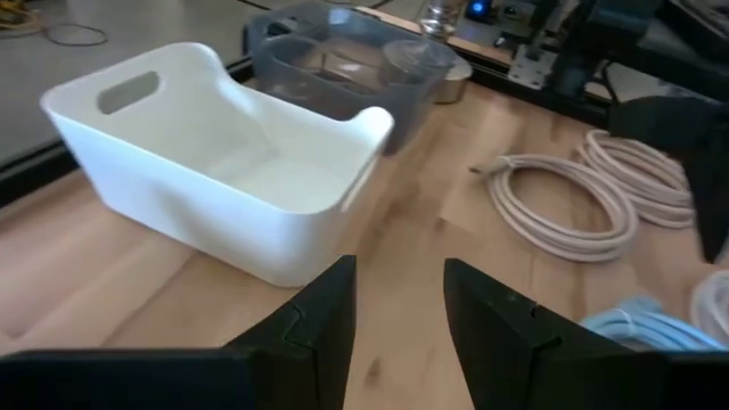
farther from camera (the spot at (x=204, y=330) vs the white bin at (x=228, y=171)) = the white bin at (x=228, y=171)
greater camera distance (the spot at (x=575, y=41), the beige coil at (x=570, y=199)) = the spot at (x=575, y=41)
camera depth of the grey bin at (x=341, y=57) = 505 mm
